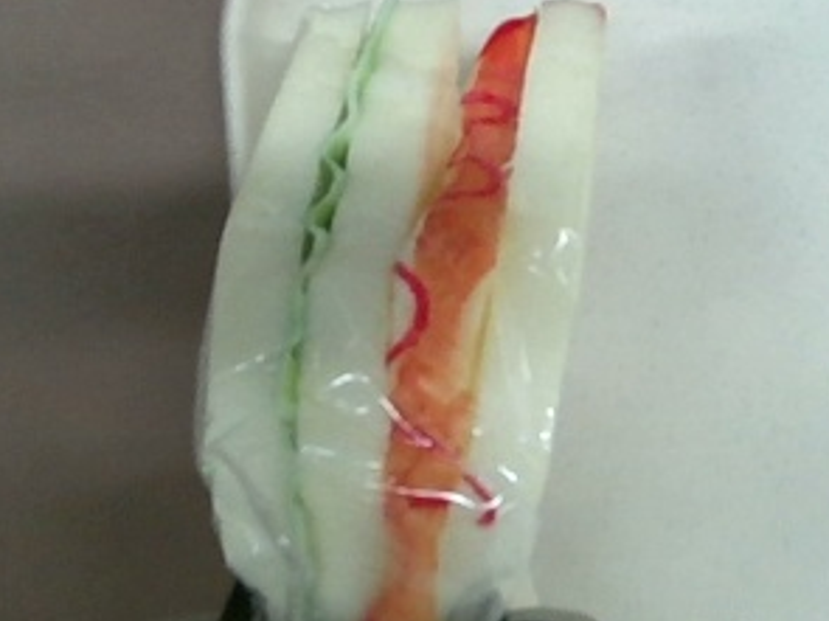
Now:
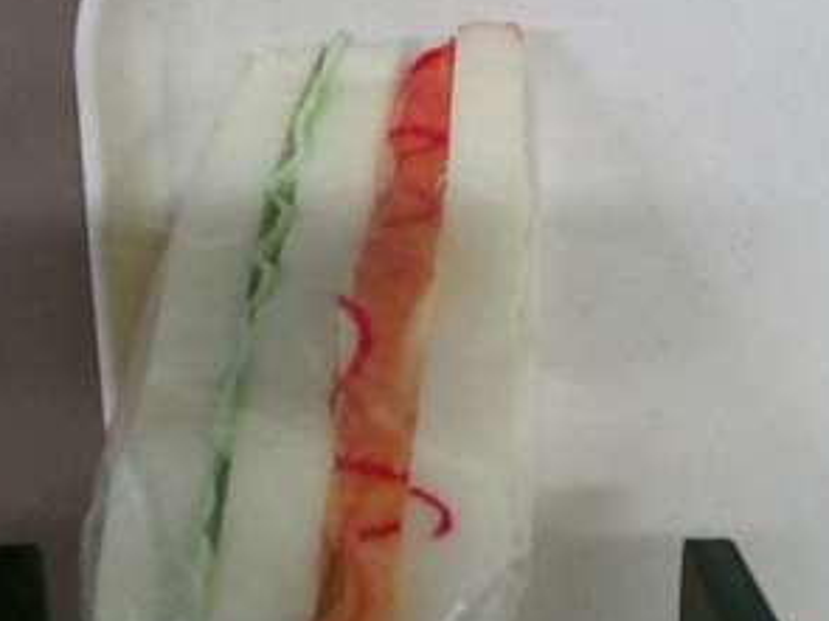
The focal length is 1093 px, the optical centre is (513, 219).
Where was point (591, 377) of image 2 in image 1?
[666, 320]
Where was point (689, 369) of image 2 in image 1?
[751, 312]
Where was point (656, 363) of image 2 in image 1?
[722, 308]
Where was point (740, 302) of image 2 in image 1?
[794, 254]
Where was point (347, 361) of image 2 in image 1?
moved
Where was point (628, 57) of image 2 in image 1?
[700, 44]
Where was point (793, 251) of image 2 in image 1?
out of view
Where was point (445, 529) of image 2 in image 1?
moved
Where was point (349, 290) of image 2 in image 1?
moved
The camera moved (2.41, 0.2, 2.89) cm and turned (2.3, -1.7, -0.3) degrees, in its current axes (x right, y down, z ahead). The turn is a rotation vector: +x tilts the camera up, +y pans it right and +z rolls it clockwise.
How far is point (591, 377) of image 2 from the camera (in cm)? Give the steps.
In image 1: (666, 320)
Lens distortion: small
Without the rotation = (666, 320) rotated by (-2.3, 1.7, 0.3) degrees = (699, 366)
Disparity in x = 699 - 591 = 108 px
Pixels from centre = 699 - 513 = 186 px
Depth = (focal length * move right - pixels from centre * move ahead) / disparity = (1093 * 2.41 - 186 * 2.89) / 108 = (2634.13 - 537.54) / 108 = 2096.59 / 108 = 19.4 cm
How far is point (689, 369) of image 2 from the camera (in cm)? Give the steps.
In image 1: (751, 312)
Lens distortion: small
Without the rotation = (751, 312) rotated by (-2.3, 1.7, 0.3) degrees = (786, 359)
Disparity in x = 786 - 689 = 97 px
Pixels from centre = 786 - 513 = 273 px
Depth = (focal length * move right - pixels from centre * move ahead) / disparity = (1093 * 2.41 - 273 * 2.89) / 97 = (2634.13 - 788.97) / 97 = 1845.16 / 97 = 19.0 cm
